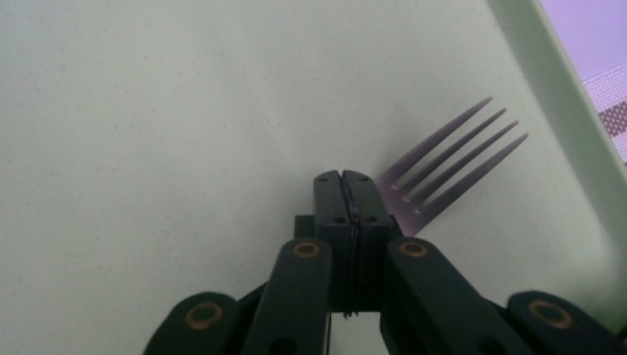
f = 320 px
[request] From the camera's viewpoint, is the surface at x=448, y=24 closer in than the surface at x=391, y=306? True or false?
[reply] false
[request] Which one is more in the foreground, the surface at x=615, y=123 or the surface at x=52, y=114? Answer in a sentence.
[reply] In this photo, of the surface at x=615, y=123 and the surface at x=52, y=114, the one closer to the camera is the surface at x=52, y=114.
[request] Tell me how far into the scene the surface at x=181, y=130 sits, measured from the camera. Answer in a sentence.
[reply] From the lens, the surface at x=181, y=130 is about 11.1 cm away.
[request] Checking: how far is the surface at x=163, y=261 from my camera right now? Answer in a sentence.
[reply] The surface at x=163, y=261 appears at a camera distance of 10.6 cm.
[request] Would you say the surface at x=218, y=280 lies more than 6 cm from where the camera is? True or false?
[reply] true
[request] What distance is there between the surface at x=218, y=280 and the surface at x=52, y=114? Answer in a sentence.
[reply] A straight line from the surface at x=218, y=280 to the surface at x=52, y=114 would be 7.9 cm long.
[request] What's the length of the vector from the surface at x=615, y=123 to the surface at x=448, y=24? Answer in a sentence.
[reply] distance from the surface at x=615, y=123 to the surface at x=448, y=24 is roughly 8.1 cm
